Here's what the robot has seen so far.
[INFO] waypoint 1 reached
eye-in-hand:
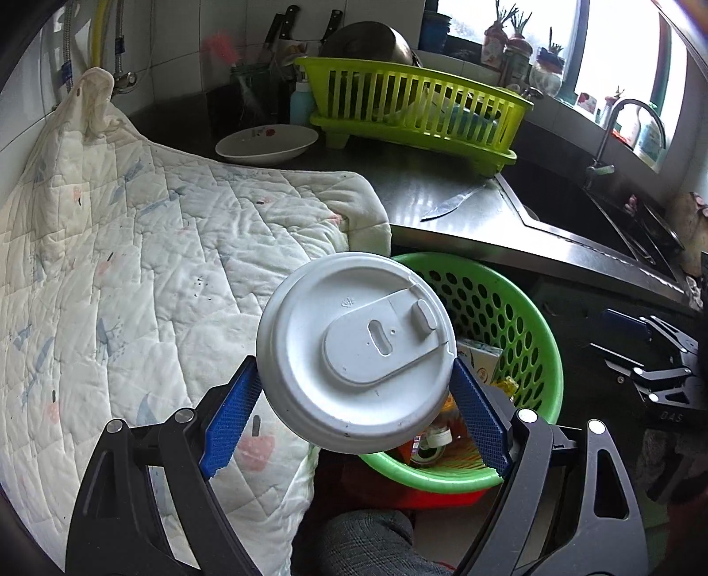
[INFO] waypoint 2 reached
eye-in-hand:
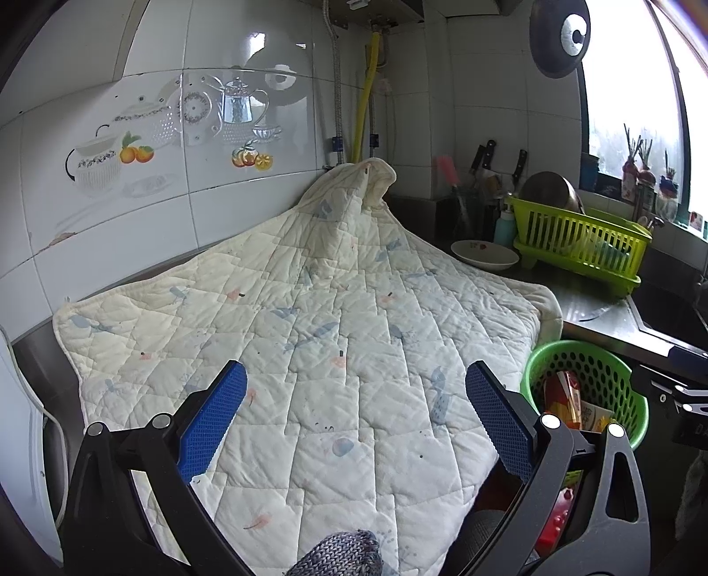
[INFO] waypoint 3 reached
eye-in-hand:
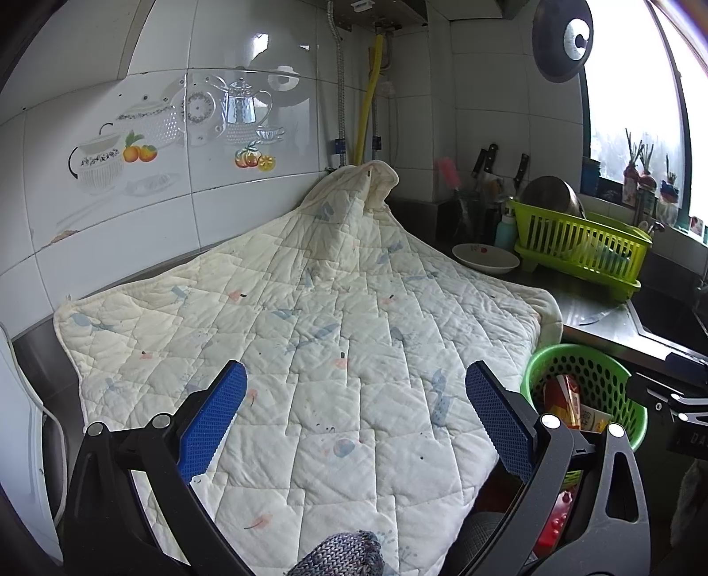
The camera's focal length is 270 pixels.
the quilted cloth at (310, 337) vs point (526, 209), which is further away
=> point (526, 209)
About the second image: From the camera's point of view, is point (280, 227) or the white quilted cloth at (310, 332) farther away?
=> point (280, 227)
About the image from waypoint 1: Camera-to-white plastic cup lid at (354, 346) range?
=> 103 mm
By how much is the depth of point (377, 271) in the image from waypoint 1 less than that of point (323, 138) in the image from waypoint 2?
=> 500 mm
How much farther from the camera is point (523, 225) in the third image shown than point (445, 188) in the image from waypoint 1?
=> 195 mm
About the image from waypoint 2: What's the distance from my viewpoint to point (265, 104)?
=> 465 mm
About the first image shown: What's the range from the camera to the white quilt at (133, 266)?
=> 223 mm
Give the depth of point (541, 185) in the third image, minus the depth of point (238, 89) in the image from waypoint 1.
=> 99 mm
